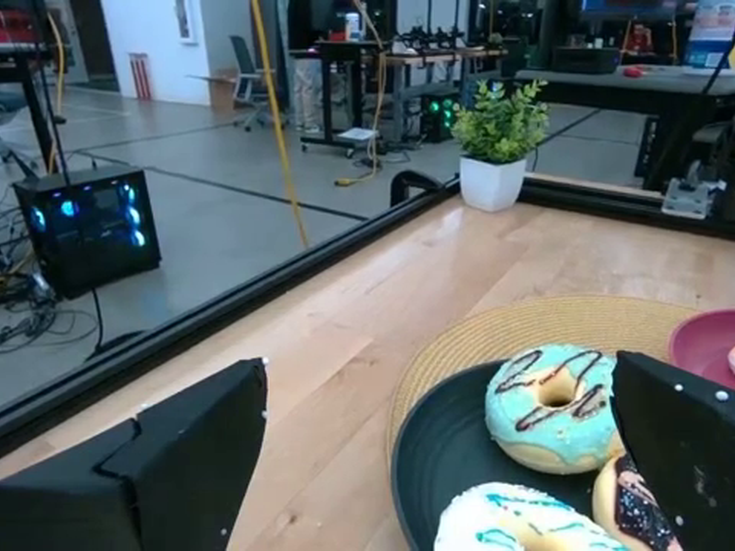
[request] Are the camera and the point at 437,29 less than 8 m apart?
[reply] yes
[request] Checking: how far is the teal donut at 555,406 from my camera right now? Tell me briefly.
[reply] Around 0.28 m.
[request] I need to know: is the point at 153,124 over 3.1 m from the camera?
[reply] yes
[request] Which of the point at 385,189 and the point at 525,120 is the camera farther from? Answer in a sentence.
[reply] It's the point at 385,189.
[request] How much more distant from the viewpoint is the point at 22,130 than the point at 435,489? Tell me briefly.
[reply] Something like 3.67 m.
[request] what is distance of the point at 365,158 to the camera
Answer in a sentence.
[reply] Its depth is about 4.73 m.
